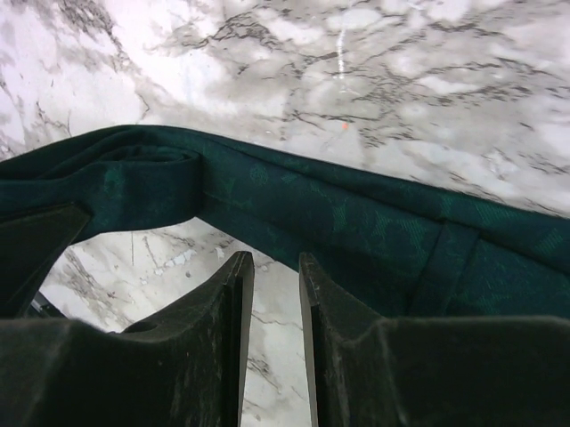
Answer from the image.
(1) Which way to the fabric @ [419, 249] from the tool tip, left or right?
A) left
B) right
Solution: B
